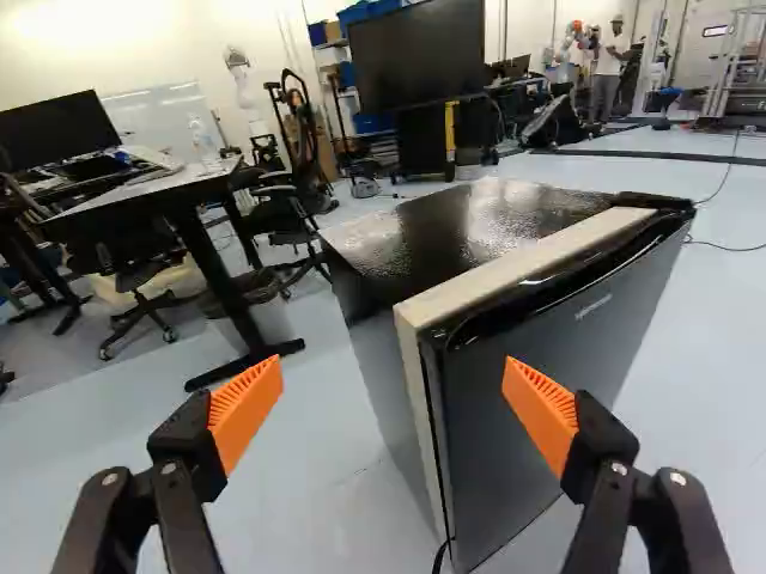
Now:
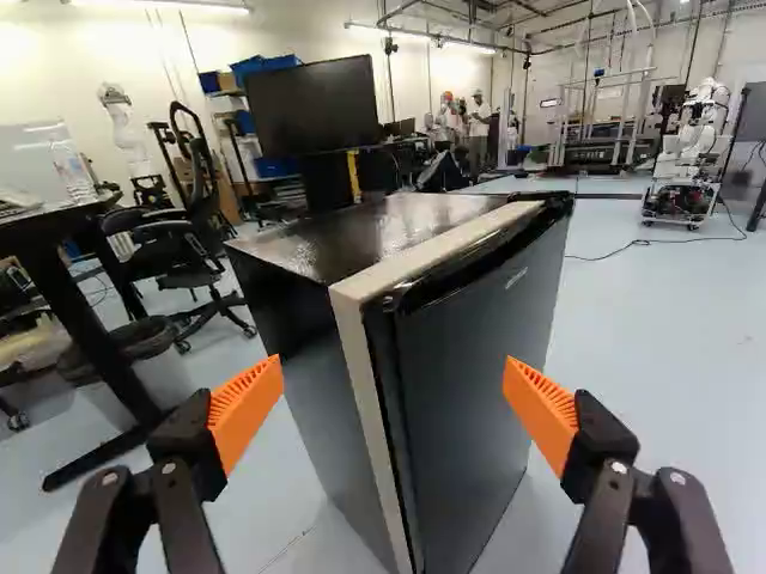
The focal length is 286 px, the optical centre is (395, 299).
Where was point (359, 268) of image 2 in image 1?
[427, 285]
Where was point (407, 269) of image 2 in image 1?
[471, 296]
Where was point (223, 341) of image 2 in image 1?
[316, 293]
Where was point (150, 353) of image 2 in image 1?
[261, 299]
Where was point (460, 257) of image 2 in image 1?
[527, 286]
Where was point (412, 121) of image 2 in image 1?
[526, 58]
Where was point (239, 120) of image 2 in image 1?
[342, 73]
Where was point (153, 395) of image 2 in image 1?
[262, 332]
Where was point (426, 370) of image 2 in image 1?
[473, 391]
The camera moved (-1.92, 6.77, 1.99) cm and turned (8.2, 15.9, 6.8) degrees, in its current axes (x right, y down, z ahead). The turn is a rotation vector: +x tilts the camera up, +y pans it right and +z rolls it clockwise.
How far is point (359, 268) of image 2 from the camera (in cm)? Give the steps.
In image 1: (427, 285)
Lens distortion: small
Corrected for the turn = (427, 285) rotated by (-8.2, -15.9, -6.8) degrees = (348, 327)
Shift in y = 327 - 268 = 59 px
Pixels from centre = 327 - 299 = 28 px
Depth = (focal length · move down - pixels from centre · move ahead) / shift = (286 · 6.77 - 28 · 1.99) / 59 = (1936.22 - 55.72) / 59 = 1880.5 / 59 = 31.9 cm
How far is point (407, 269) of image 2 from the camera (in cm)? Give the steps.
In image 1: (471, 296)
Lens distortion: small
Corrected for the turn = (471, 296) rotated by (-8.2, -15.9, -6.8) degrees = (392, 333)
Shift in y = 333 - 269 = 64 px
Pixels from centre = 333 - 299 = 34 px
Depth = (focal length · move down - pixels from centre · move ahead) / shift = (286 · 6.77 - 34 · 1.99) / 64 = (1936.22 - 67.66) / 64 = 1868.56 / 64 = 29.2 cm
